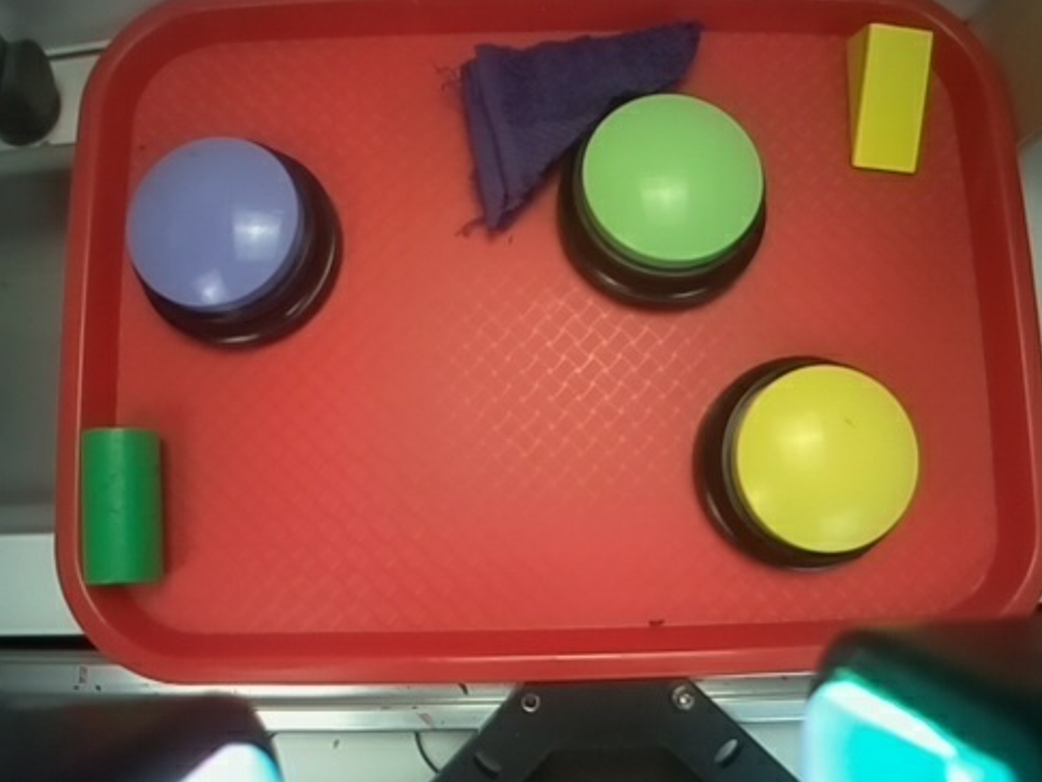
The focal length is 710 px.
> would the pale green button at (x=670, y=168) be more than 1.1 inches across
Yes.
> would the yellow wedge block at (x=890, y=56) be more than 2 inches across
No.
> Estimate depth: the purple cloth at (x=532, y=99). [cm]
Somewhere near 29.4 centimetres.
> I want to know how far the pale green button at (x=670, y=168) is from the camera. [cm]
Looks like 26.9 centimetres.
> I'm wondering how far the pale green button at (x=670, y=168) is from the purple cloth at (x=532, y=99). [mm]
Around 72 millimetres.
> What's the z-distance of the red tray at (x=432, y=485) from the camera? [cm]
29.3 centimetres from the camera.
